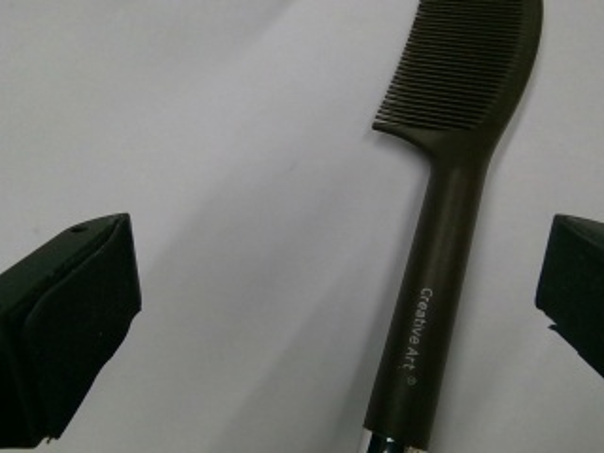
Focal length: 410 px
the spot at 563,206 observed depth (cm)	14.6
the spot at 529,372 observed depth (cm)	13.0
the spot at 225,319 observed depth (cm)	14.8
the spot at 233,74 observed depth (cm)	18.5
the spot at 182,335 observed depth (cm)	14.8
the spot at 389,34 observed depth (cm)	18.1
